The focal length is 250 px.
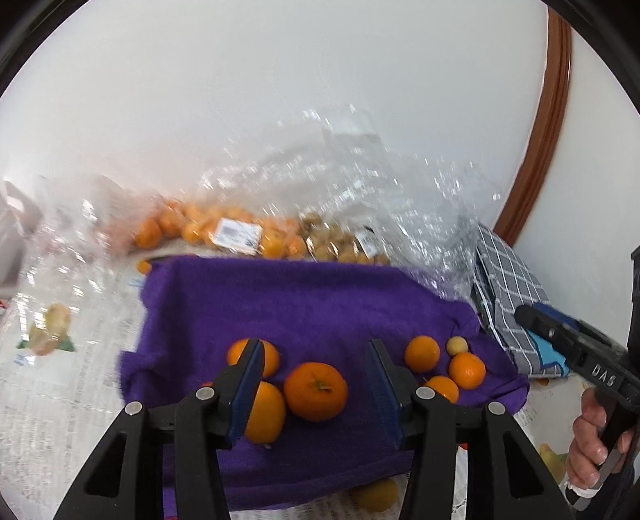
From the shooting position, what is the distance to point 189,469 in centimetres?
3.9

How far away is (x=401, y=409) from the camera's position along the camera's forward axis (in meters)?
0.066

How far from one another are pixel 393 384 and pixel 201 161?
1.248ft

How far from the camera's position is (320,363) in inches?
6.27

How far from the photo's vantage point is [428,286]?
29.5cm

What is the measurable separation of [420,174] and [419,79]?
22.3 centimetres

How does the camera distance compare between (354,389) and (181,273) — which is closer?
(354,389)

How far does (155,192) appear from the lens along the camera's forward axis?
0.311 metres

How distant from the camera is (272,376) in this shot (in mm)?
176

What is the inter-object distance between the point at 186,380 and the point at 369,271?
222 millimetres

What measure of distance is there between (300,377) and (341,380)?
0.091 feet

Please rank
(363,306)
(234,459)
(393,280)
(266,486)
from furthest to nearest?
(393,280) > (363,306) > (234,459) > (266,486)

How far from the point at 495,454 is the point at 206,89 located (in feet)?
1.422

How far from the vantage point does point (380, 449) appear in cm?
13.9

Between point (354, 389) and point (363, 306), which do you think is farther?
point (363, 306)

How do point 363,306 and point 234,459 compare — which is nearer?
point 234,459

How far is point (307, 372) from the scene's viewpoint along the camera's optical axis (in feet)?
0.497

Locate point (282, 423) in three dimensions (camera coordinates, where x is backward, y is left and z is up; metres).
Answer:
(-0.133, 0.023, -0.102)

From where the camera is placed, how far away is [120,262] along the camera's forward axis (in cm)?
22.6

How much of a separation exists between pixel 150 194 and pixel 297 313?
10.71 inches

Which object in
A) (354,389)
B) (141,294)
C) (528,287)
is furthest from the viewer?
(528,287)

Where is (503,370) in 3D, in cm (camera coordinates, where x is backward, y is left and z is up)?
(-19.9, -19.9, -11.4)

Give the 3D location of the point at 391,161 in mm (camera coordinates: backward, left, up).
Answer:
(-321, -97, 137)
